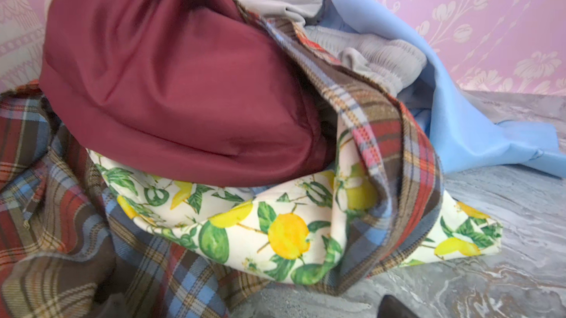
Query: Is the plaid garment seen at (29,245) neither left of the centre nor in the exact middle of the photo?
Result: no
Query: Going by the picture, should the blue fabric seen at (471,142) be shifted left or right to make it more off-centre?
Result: right
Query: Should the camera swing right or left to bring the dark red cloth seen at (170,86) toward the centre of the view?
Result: left
